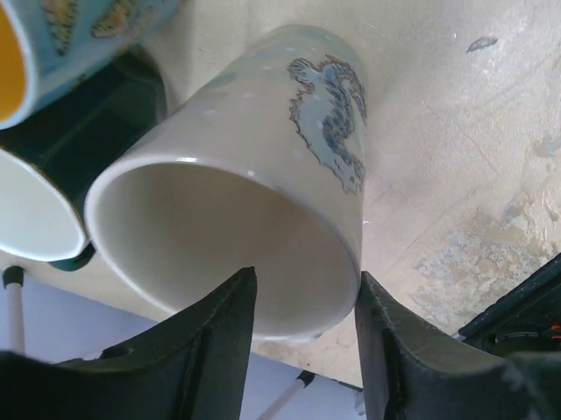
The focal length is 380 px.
Query: Would a depth camera at this viewpoint give the cream mug near <230, 194> a lesser depth reading than the blue mug near <31, 45>?
[1] yes
[2] no
Result: [2] no
Query: Would choosing the cream mug near <230, 194> be an error if the request was for whichever of the cream mug near <230, 194> and the green mug near <23, 168> is further left in the image?
[1] yes
[2] no
Result: [1] yes
Query: If a person described the blue mug near <31, 45> as being to the left of the cream mug near <230, 194> here, did they make an error?
[1] yes
[2] no
Result: [2] no
Query: With only the camera's flash lighting them and equally reflective surfaces, which should I tell someone will look brighter, the cream mug near <230, 194> or the blue mug near <31, 45>?
[1] the blue mug
[2] the cream mug
Result: [1] the blue mug
Query: To move the green mug near <23, 168> toward the middle of the image, do I slide it right or left?
[1] right
[2] left
Result: [1] right
Query: Suppose someone nudged the blue mug near <31, 45> closer to the gripper. In the camera's view, would it shift left or right?
[1] left
[2] right
Result: [2] right
